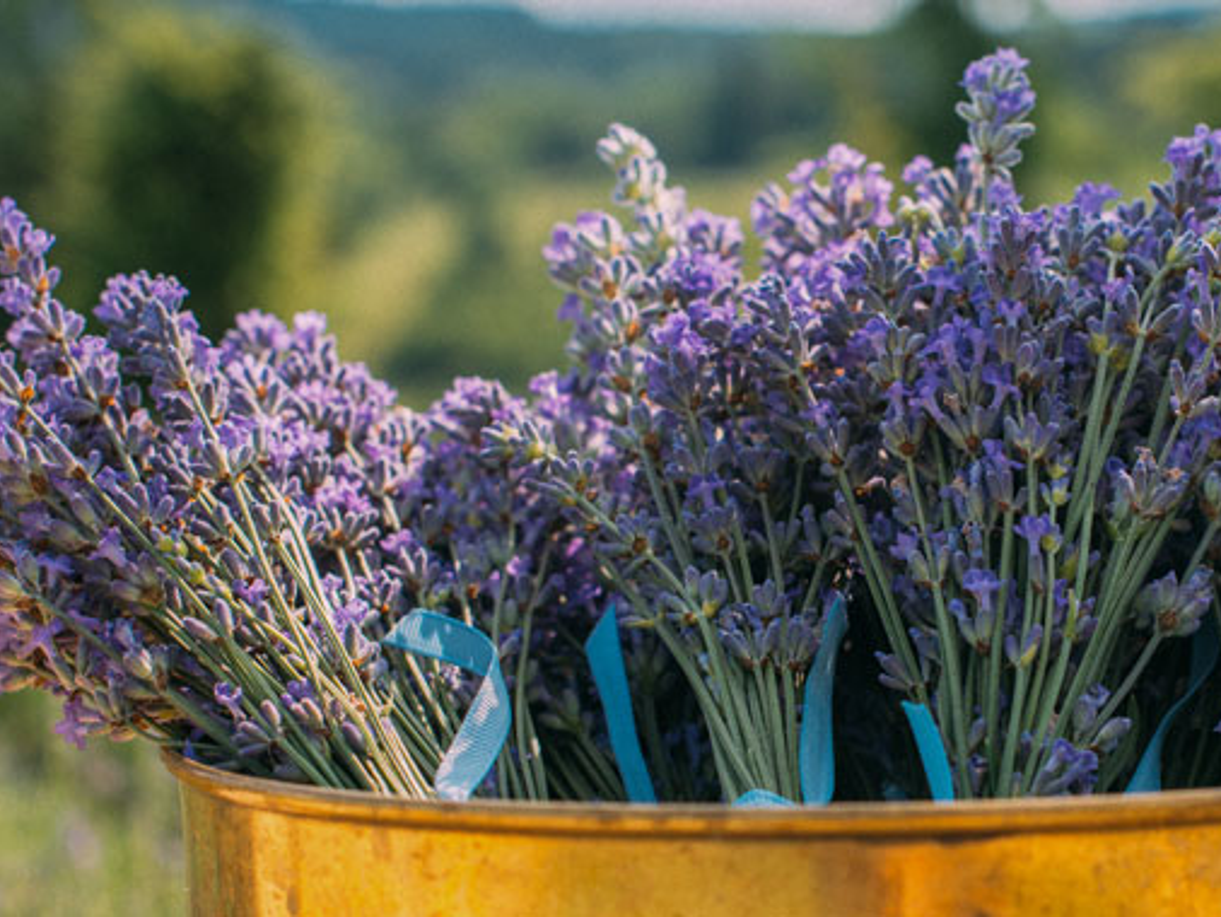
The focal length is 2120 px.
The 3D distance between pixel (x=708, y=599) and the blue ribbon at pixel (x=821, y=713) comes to 1.9 inches.
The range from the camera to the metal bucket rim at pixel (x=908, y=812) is 20.3 inches.
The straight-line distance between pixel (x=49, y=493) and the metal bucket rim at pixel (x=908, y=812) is 10.5 inches.
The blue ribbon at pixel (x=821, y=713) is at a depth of 24.6 inches.
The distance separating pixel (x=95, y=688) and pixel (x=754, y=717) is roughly 7.6 inches.
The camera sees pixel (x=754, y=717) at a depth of 25.3 inches.
